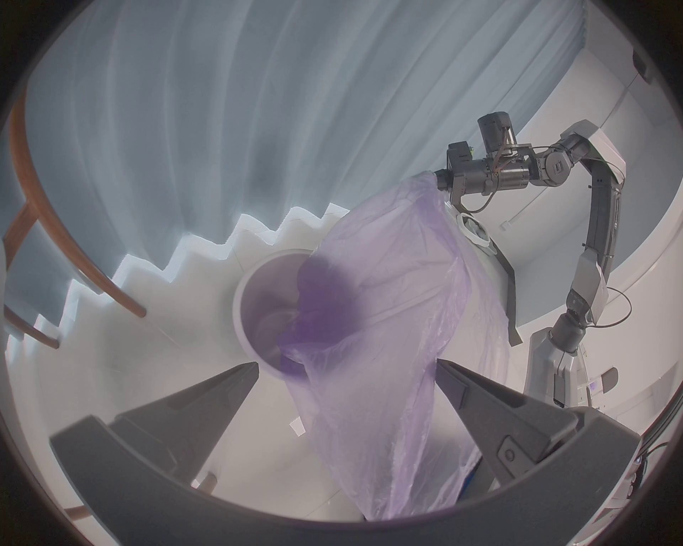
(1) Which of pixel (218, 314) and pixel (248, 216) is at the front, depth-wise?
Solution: Pixel (218, 314).
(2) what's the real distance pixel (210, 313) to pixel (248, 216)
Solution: Approximately 38.4 cm.
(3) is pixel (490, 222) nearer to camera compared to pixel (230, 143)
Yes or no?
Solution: No.
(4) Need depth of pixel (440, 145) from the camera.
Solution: Approximately 71.8 cm.
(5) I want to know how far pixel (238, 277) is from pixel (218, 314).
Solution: Approximately 12.4 cm.
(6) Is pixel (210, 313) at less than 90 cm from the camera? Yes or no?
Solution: Yes.
